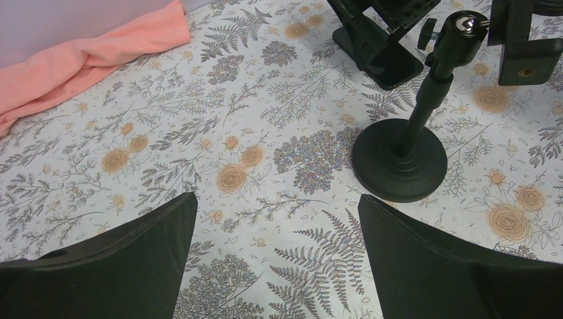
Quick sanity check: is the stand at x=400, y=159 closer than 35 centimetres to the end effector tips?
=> yes
